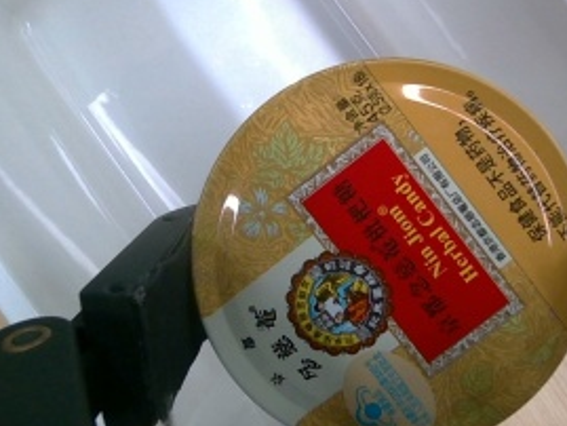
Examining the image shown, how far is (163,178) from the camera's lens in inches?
9.89

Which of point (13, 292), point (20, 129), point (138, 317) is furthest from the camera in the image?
point (20, 129)

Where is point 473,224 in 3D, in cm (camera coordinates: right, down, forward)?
(3.2, 0.2, 7.4)

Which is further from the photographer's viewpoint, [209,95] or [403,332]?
[209,95]

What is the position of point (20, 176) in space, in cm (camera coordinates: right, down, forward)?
(-11.8, -1.7, 22.3)

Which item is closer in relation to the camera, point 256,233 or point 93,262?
point 256,233

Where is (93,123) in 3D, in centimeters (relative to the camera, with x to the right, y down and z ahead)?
(-9.8, -4.7, 25.4)

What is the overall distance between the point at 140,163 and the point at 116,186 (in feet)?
0.055

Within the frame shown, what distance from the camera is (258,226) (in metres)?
0.079

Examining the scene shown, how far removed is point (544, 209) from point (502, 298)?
0.017m

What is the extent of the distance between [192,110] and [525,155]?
20.6 centimetres

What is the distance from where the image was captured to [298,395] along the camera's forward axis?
8.2 centimetres

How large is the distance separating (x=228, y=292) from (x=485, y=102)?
0.179ft

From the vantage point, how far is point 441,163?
7.4 centimetres

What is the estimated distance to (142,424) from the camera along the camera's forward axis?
0.245ft

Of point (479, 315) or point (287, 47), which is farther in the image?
point (287, 47)

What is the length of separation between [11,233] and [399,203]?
13.0 cm

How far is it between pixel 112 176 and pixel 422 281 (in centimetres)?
21.1

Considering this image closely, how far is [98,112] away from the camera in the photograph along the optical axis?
25.4 cm

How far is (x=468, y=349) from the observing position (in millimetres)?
76

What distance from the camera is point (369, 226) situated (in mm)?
77

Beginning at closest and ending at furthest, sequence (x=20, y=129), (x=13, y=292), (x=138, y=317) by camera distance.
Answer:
(x=138, y=317) < (x=13, y=292) < (x=20, y=129)

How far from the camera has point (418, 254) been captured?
76mm
